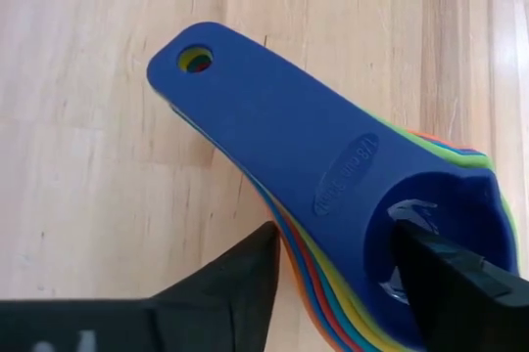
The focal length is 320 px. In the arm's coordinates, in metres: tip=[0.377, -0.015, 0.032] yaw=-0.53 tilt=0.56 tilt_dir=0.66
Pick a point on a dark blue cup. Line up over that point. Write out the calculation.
Dark blue cup: at (322, 176)
Where the gripper would land: (340, 231)
Offset right in the picture ≈ -0.014 m
Offset up in the picture ≈ 0.014 m
Picture right, in the arm's axes = (cos(yaw), sin(yaw)) = (cos(-0.53), sin(-0.53)) = (0.863, -0.506)
Picture up, in the arm's axes = (-sin(yaw), cos(yaw)) = (0.506, 0.863)
Move = offset right * picture right + offset up * picture up = -0.014 * (0.863, -0.506) + 0.014 * (0.506, 0.863) = (-0.005, 0.019) m
Target = tip + move = (0.377, -0.015) + (-0.005, 0.019) = (0.372, 0.004) m
Length of the move = sqrt((-0.005)^2 + 0.019^2) = 0.01965 m
Lined up before the move (within 0.02 m)? 0.01965 < 0.02, so yes
